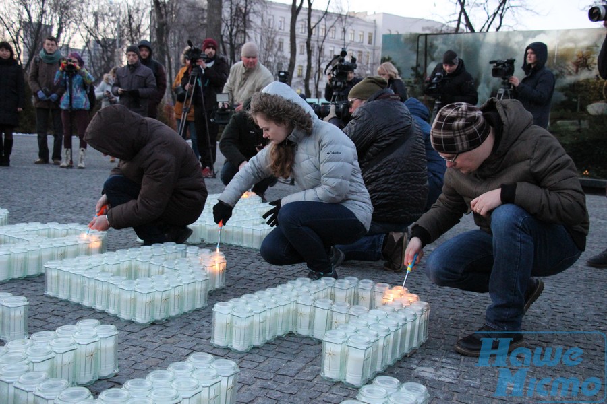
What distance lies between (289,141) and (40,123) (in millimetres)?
8283

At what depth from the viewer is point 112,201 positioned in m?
5.20

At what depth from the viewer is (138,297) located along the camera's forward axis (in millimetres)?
3557

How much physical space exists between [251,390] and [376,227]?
263cm

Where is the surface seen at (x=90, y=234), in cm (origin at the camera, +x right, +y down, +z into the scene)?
(-176, 27, 490)

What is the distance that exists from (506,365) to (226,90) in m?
7.13

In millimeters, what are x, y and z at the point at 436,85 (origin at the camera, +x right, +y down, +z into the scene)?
(1979, -1729, 8852)

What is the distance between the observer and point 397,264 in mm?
5109

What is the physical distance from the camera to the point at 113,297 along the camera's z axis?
3682 millimetres

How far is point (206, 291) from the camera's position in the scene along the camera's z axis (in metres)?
3.97

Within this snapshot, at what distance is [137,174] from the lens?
4926 mm

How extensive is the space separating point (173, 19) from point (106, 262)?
35079 millimetres

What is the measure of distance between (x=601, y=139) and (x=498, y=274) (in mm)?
9860

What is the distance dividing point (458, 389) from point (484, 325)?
56 cm

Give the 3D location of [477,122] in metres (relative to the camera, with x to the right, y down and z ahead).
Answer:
(0.90, -0.41, 3.08)

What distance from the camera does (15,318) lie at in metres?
3.19

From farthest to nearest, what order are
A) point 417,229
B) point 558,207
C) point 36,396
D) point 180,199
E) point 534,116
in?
point 534,116 > point 180,199 > point 417,229 > point 558,207 > point 36,396

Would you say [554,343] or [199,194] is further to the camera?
[199,194]

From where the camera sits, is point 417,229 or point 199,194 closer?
point 417,229

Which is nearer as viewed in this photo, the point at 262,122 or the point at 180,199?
the point at 262,122

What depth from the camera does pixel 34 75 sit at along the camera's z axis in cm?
1094

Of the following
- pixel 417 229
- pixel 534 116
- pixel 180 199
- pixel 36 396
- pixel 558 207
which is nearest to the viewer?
pixel 36 396

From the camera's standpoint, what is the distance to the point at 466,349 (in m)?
3.29
